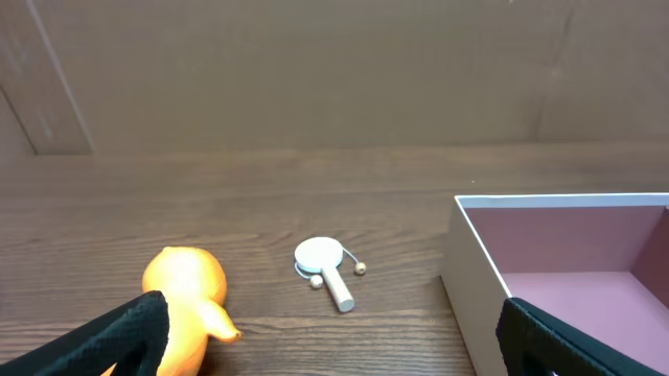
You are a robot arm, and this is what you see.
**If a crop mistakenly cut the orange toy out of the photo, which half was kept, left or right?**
Right.

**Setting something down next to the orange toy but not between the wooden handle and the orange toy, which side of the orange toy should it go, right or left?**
Left.

